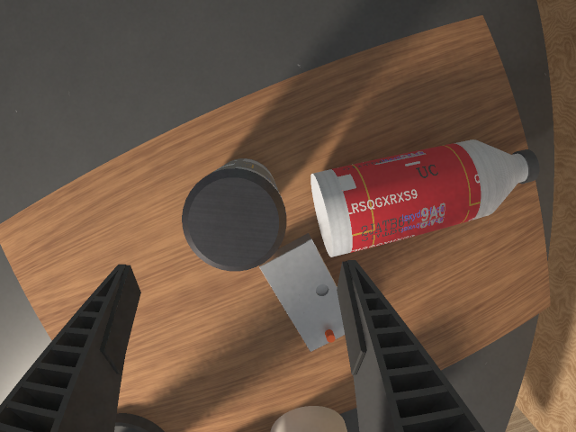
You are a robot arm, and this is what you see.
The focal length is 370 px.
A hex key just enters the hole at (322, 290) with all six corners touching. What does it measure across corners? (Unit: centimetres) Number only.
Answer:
1.1
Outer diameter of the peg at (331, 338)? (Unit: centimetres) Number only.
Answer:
0.8
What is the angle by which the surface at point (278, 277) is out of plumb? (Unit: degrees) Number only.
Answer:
90
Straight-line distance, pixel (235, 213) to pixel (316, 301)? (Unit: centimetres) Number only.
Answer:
16.3
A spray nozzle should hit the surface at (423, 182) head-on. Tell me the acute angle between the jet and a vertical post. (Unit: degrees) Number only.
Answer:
24
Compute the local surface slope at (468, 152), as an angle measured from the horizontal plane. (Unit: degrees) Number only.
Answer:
53
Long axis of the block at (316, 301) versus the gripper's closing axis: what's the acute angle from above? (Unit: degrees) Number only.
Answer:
62
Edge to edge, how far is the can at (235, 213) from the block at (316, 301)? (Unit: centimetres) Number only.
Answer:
3.4
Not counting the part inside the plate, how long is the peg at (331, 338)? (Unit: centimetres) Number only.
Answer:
1.1
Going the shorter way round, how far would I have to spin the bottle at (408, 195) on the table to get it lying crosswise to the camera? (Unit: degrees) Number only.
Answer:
12
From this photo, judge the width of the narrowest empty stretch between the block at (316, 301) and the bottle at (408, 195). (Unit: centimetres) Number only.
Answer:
0.7
